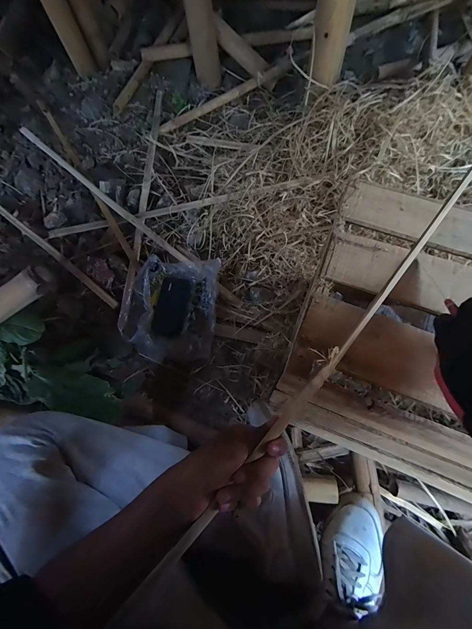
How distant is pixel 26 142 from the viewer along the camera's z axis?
1038 millimetres

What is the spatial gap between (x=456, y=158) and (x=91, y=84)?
53.09 inches

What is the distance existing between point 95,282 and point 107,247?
0.417ft

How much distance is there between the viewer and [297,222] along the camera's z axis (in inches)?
32.77

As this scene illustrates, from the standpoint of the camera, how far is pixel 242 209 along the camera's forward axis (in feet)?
2.880

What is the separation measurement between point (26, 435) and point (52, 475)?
0.083 m

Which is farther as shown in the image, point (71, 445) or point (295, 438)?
point (295, 438)

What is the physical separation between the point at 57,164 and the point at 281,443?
1.211 meters

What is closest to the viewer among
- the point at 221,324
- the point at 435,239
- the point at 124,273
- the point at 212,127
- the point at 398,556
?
the point at 398,556

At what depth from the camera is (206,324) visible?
2.472 ft

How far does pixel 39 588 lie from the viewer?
321 mm

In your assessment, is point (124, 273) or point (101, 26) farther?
point (101, 26)

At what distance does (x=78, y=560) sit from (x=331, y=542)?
40.2 cm

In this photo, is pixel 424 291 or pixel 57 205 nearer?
pixel 424 291

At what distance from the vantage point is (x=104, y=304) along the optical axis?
82.0 centimetres

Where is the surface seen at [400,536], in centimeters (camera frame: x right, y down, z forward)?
(21.8, 29.4, 37.7)

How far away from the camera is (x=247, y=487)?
11.81 inches

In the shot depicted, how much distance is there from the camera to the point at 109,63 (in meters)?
1.155

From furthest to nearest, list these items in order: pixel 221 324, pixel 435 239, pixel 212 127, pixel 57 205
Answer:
pixel 212 127
pixel 57 205
pixel 221 324
pixel 435 239

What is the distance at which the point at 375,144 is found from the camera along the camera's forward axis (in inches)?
31.70

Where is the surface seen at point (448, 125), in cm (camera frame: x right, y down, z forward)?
(59.7, -53.1, 80.0)

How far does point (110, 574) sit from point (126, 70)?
5.023ft

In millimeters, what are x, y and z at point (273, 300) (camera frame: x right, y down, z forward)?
(103, -37, 780)
